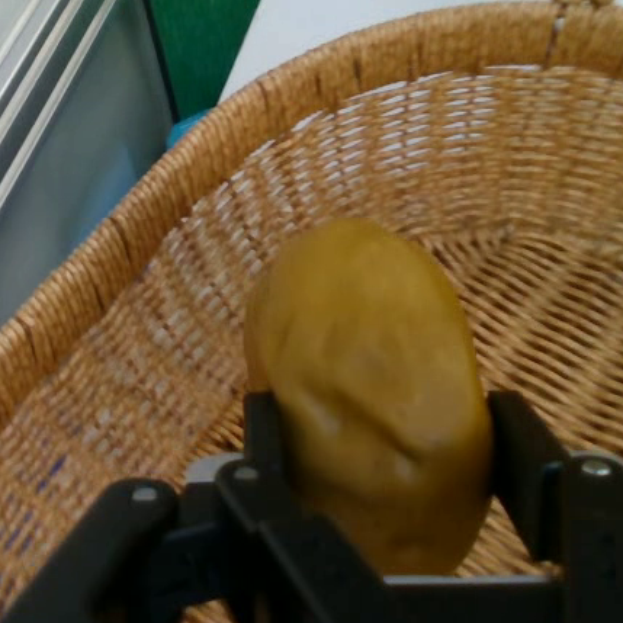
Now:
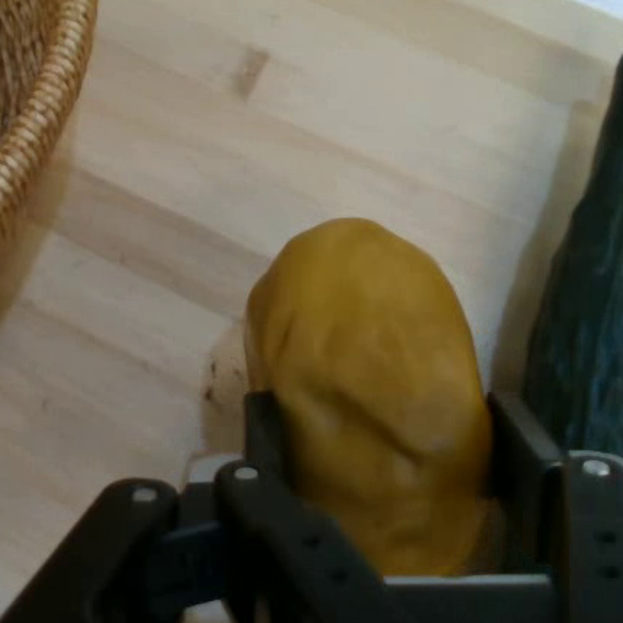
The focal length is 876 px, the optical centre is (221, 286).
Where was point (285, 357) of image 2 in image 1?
moved
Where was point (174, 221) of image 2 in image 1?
out of view
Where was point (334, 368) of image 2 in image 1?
moved
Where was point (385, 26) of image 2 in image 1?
out of view
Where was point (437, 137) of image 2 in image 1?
out of view
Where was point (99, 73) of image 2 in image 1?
out of view
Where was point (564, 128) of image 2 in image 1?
out of view
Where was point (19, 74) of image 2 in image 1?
out of view
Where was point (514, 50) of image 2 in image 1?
out of view
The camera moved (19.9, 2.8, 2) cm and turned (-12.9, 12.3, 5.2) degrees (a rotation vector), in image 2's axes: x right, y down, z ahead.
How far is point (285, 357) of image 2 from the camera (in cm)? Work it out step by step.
Same point in image 1: it moved, so can't triangulate
Estimated depth ~ 17.8 cm
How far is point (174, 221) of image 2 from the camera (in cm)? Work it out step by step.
Same point in image 1: out of view, so can't triangulate
Estimated depth ~ 27.2 cm
